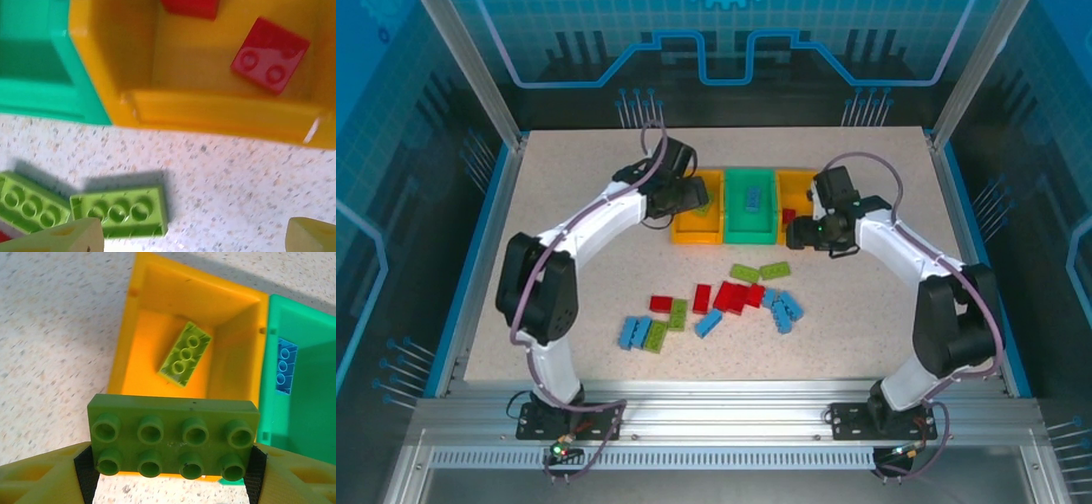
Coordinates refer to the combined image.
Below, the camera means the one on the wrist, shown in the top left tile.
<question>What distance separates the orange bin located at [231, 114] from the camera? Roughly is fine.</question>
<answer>About 13 cm.</answer>
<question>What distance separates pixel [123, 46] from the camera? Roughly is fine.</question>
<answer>About 14 cm.</answer>
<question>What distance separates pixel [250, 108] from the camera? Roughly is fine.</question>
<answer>About 13 cm.</answer>
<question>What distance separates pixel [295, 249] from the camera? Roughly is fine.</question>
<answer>About 8 cm.</answer>
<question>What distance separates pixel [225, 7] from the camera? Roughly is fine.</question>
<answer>About 17 cm.</answer>
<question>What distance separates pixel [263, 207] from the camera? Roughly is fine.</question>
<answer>About 17 cm.</answer>
